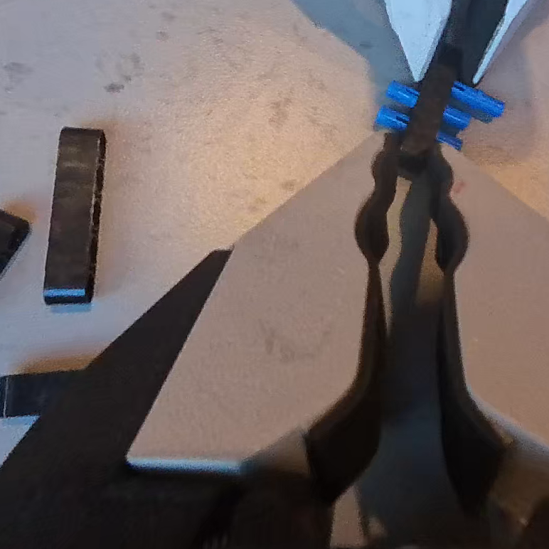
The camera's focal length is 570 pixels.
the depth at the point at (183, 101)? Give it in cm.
14.7 cm.
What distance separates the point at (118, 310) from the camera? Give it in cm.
14.2 cm.
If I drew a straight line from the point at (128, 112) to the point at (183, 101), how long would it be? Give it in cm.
1.3 cm.
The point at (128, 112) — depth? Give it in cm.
14.6 cm.
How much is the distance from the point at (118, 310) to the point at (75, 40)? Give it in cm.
6.6 cm.
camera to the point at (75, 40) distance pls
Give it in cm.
14.7 cm.
